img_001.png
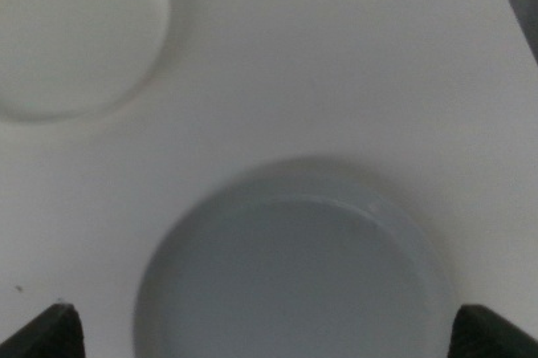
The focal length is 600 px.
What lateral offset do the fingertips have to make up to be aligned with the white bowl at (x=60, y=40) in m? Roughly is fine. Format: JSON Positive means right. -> {"right_m": -0.15}
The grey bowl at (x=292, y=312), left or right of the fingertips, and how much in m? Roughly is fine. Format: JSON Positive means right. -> {"right_m": 0.03}
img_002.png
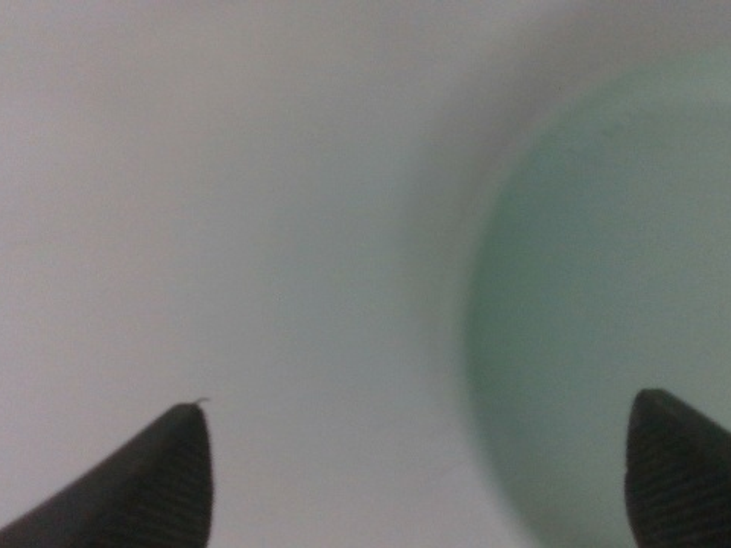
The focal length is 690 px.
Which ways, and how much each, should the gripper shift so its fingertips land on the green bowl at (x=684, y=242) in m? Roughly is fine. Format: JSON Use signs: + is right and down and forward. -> {"right_m": 0.09, "down_m": 0.00, "forward_m": 0.12}
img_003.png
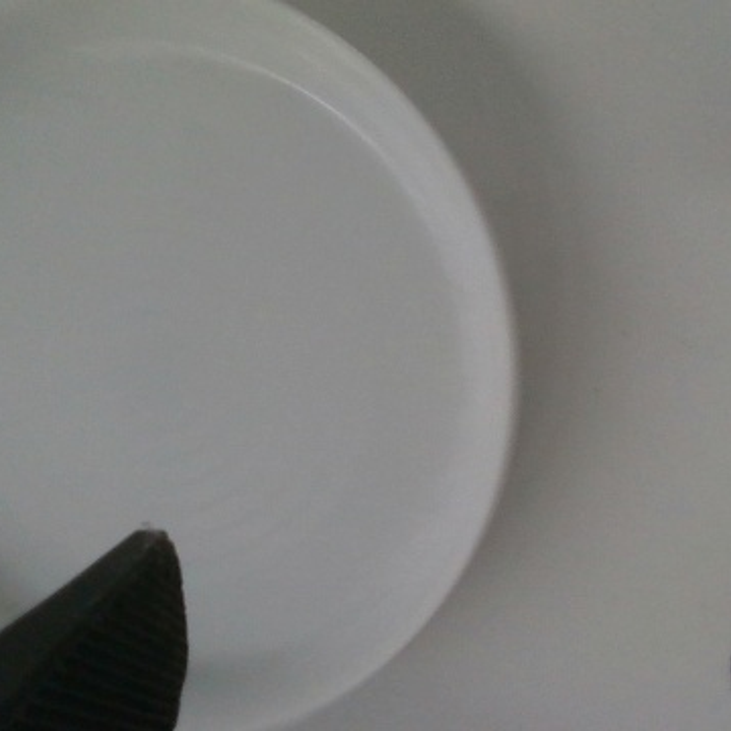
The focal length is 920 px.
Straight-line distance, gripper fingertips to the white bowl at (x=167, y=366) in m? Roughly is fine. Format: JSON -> {"estimate_m": 0.14}
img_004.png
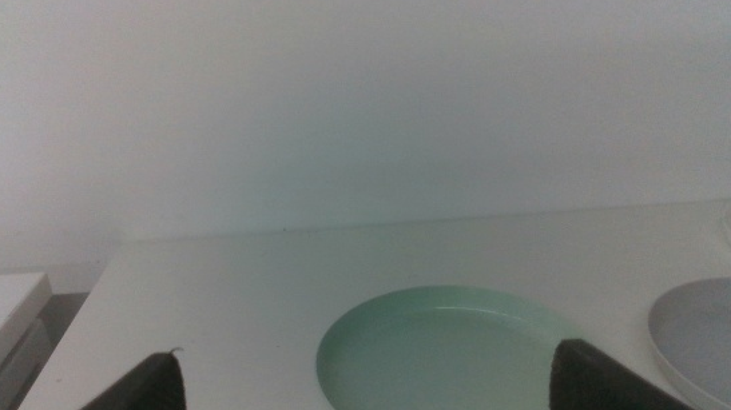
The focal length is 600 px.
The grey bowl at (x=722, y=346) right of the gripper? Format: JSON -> {"estimate": true}
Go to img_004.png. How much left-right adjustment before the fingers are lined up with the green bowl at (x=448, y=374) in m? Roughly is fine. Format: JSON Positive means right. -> {"right_m": 0.07}
